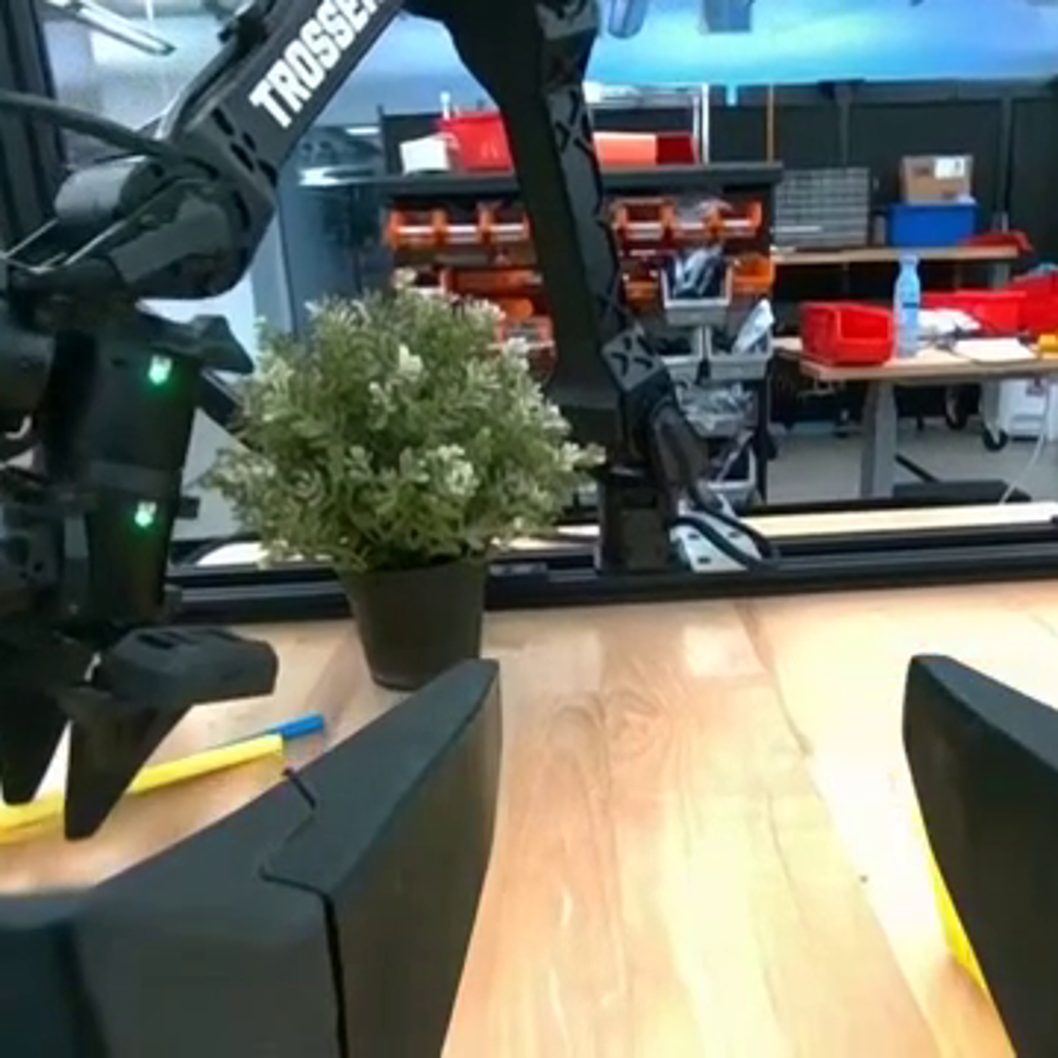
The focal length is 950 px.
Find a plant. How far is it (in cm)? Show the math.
Position in the image: (407, 465)
Opposite edges: (215, 465), (547, 402)
Size in pixels = √((547 − 215)² + (465 − 402)²) = 338 px
Real size ≈ 17.7 cm
Distance = focal length × real size / size in pixels = 950 × 17.7 / 338 = 49.7 cm
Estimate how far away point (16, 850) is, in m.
0.404
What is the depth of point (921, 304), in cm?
248.7
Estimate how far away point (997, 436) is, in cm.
465.3
